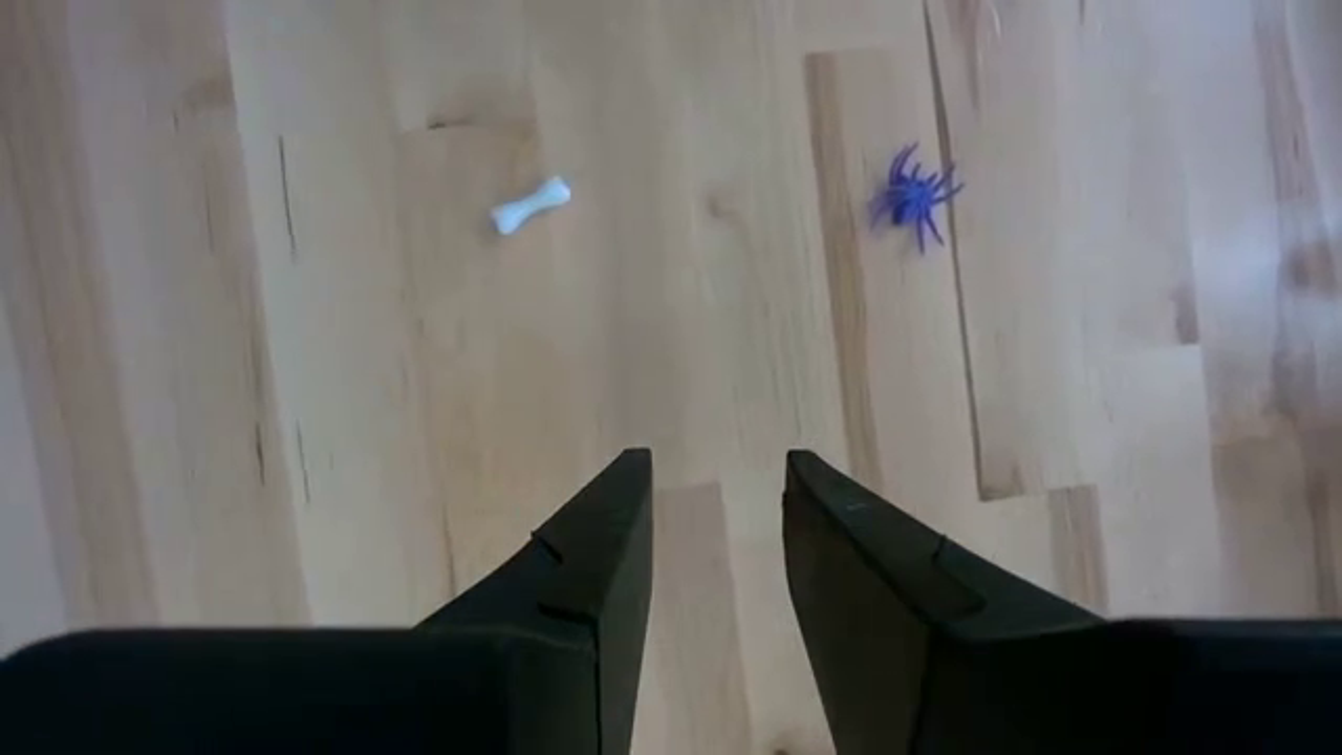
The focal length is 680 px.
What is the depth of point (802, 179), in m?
0.22
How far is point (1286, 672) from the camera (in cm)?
3.5
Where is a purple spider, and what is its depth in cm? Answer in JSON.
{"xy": [911, 196], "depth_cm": 22.3}
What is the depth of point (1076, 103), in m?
0.23
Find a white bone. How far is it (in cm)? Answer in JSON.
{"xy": [552, 196], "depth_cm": 21.1}
